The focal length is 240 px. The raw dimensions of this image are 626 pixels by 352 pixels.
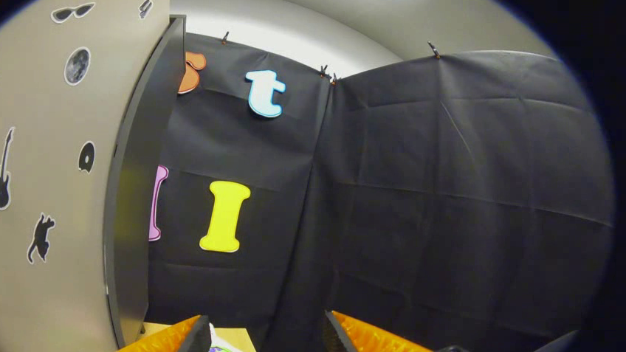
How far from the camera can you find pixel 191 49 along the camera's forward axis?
768 millimetres

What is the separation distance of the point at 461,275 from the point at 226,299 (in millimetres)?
857

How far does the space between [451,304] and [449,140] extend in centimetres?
53.1

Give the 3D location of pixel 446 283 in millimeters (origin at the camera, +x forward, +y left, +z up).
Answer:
(526, -394, -310)

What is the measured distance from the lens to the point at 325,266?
83.8 cm

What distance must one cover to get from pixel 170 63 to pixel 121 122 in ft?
0.789

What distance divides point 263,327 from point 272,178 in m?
0.776

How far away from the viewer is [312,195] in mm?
993

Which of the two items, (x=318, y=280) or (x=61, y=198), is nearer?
(x=61, y=198)

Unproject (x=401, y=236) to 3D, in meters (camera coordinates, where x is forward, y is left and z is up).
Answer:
(0.677, -0.282, -0.197)

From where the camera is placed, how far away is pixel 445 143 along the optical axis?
0.656m

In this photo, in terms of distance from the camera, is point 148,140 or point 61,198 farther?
point 148,140

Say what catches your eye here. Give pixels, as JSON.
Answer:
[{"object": "open door", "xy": [33, 176]}]

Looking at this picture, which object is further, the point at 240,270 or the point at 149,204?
the point at 240,270

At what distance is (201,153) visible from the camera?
2.515 ft

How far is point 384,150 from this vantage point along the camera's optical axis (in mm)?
816

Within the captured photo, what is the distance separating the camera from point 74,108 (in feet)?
0.421

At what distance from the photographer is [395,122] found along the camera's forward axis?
0.810 m
